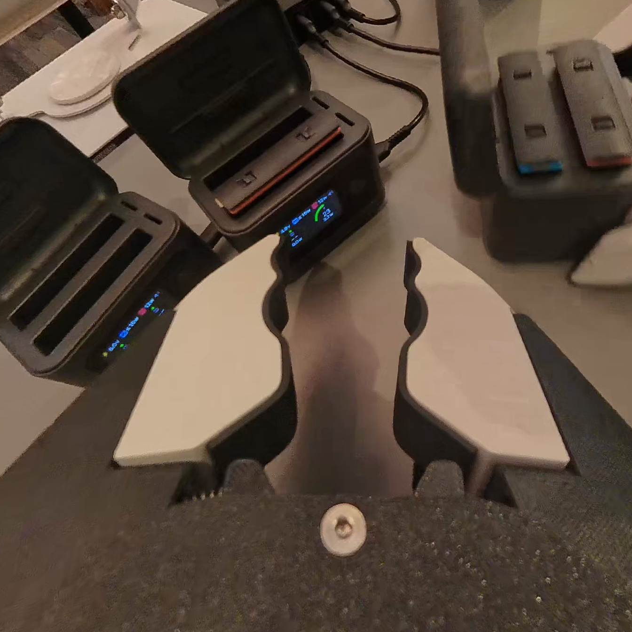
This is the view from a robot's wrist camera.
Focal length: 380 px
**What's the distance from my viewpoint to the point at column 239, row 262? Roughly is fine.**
11 centimeters

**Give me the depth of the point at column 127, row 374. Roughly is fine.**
8 centimeters

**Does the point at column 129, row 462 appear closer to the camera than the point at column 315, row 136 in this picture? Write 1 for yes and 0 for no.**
1

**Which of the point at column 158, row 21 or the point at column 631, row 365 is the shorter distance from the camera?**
the point at column 631, row 365

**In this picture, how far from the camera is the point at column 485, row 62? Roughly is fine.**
9 centimeters

